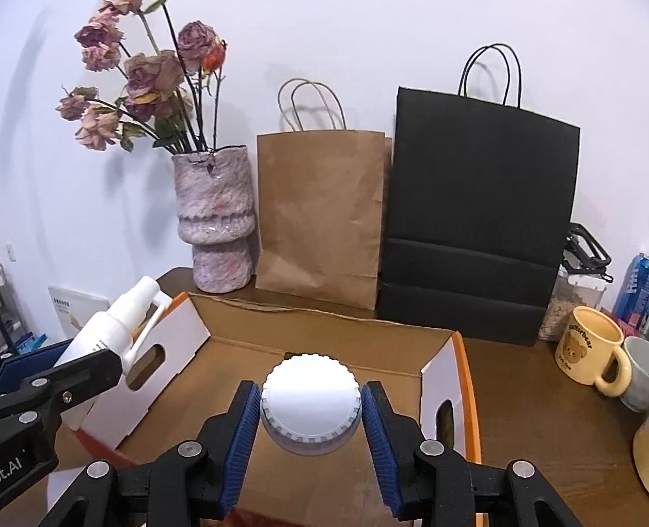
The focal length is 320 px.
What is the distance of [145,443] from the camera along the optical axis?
0.755 feet

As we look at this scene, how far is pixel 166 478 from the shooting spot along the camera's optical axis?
55 mm

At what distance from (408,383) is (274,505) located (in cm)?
19.8

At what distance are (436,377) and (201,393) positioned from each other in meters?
0.250

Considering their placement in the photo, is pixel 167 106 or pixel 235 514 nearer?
pixel 235 514

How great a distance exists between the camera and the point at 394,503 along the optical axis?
0.194 feet

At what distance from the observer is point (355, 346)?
343mm

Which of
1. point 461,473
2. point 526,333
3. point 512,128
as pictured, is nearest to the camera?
point 461,473

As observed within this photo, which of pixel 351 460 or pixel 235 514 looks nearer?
pixel 235 514

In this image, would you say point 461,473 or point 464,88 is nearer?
point 461,473

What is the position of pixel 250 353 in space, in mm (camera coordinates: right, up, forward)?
(-91, -109, 370)

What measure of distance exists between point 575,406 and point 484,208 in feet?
0.919

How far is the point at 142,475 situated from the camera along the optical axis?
0.060 metres

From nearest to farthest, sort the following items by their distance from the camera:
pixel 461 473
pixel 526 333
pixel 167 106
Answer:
pixel 461 473 < pixel 167 106 < pixel 526 333

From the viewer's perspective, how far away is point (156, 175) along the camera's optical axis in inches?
23.11

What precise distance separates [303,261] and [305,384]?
390 mm

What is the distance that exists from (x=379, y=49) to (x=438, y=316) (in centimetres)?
41.4

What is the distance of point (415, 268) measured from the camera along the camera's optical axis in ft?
1.346

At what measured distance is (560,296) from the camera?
0.373m

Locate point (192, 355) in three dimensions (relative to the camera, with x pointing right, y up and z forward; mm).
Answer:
(-161, -110, 350)

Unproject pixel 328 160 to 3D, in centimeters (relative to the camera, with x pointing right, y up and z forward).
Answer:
(0.6, 15.0, 44.4)

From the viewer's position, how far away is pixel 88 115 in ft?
1.080

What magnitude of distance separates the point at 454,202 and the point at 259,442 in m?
0.349
